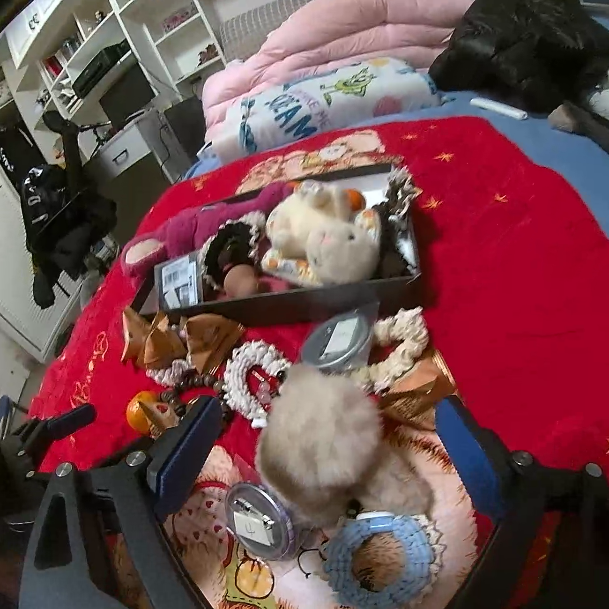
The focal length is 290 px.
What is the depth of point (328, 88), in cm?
59.5
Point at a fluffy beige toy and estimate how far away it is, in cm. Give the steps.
Position in the image: (314, 202)
Endpoints: (272, 246), (340, 188)
Size in the image = √((340 - 272)² + (246 - 188)²) = 89 px
Actual size ≈ 7.2 cm
Distance = focal length × actual size / size in the image = 290 × 7.2 / 89 = 23.5 cm
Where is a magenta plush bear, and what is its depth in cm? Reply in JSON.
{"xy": [186, 231], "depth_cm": 30.6}
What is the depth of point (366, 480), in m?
0.124
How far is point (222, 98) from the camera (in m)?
0.853
